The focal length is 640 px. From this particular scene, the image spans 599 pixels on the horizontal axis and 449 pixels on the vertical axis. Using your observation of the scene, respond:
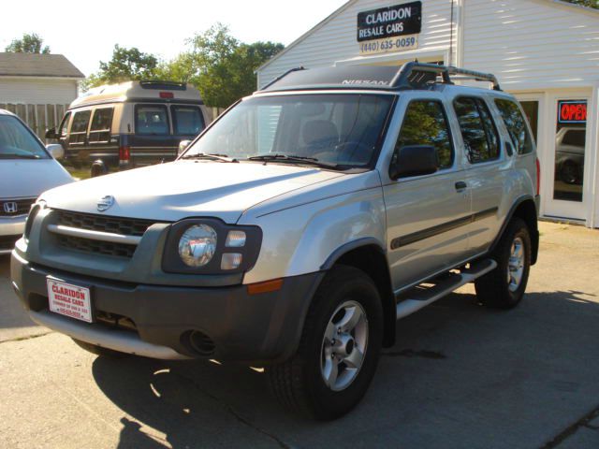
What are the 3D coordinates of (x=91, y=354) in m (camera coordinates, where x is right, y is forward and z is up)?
(-1.49, 4.56, -0.93)

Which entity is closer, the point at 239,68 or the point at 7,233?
the point at 7,233

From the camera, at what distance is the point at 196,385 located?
4.01m

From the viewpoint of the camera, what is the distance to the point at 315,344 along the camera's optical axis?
10.6ft

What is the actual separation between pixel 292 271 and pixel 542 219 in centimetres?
889

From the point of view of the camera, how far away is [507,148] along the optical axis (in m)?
5.63

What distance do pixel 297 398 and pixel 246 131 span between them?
2.14 metres

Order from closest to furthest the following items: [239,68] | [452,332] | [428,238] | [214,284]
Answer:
[214,284], [428,238], [452,332], [239,68]

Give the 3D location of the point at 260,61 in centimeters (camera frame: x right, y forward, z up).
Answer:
(-312, 5109, 1312)

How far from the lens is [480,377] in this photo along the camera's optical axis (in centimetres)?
422

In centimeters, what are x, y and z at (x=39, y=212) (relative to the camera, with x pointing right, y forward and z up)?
(-154, 376, 7)

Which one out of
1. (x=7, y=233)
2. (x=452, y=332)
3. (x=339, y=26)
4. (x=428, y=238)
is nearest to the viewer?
(x=428, y=238)

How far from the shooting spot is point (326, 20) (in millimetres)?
14422

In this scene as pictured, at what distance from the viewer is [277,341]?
3.04m

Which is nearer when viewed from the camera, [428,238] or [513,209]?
[428,238]

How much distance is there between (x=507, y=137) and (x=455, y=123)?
109cm

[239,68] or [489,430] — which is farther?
[239,68]

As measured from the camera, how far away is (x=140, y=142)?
11.5 meters

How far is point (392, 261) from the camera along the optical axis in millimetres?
3994

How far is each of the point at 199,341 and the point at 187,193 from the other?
771 millimetres

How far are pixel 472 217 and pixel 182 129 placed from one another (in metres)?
8.11

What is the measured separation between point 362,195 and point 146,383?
5.98 ft

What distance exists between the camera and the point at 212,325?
116 inches
